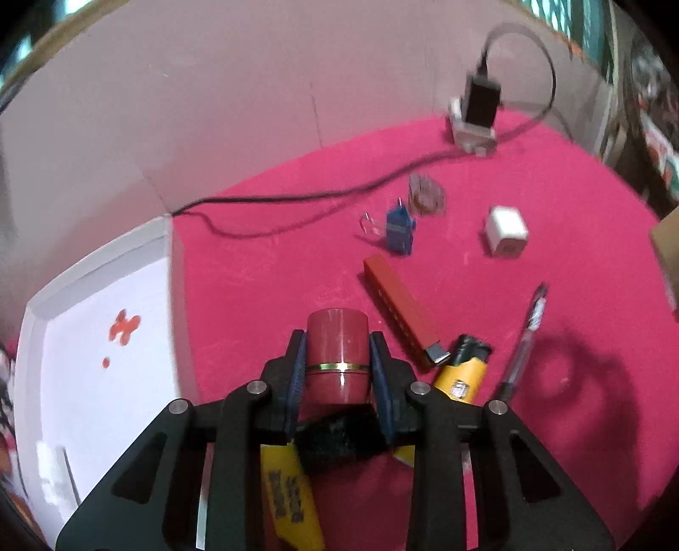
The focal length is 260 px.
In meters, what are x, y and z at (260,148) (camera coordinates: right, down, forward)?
(-0.081, -0.141, 0.252)

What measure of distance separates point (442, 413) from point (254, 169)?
0.285 metres

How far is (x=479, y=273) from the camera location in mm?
166

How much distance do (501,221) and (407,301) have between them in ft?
0.327

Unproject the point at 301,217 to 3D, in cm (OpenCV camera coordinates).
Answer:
(-2.8, -5.1, 21.7)

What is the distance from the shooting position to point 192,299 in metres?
0.180

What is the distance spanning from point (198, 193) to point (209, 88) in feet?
0.383

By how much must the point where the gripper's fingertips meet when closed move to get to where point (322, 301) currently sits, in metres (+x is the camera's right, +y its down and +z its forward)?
(-0.008, -0.019, 0.037)

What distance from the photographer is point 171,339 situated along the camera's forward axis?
0.121 m

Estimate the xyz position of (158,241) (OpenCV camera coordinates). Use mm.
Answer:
(-158, -32, 193)

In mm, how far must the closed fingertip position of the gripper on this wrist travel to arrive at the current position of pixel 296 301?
50

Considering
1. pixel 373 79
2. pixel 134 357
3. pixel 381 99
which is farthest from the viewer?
pixel 381 99

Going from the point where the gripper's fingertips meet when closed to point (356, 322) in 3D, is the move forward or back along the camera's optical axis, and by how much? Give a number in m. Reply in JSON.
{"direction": "back", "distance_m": 0.024}

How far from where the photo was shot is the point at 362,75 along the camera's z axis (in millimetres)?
237

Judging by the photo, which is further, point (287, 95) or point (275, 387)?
point (287, 95)

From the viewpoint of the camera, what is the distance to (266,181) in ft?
0.850

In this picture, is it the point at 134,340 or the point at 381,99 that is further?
the point at 381,99

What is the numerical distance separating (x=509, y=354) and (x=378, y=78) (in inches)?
12.50

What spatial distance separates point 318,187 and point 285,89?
116mm

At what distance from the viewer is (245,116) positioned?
217 mm

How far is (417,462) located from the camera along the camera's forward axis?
0.053 metres

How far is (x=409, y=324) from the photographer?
0.439ft

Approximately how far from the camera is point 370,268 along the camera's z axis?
15.8 centimetres

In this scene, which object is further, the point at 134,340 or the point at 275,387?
the point at 134,340

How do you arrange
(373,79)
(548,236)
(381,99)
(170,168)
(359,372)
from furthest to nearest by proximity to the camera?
(381,99) > (373,79) > (170,168) > (548,236) > (359,372)

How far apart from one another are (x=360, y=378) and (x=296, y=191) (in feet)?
0.637

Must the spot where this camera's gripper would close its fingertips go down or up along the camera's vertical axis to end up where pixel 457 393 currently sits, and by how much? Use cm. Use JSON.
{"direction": "down", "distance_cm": 2.4}
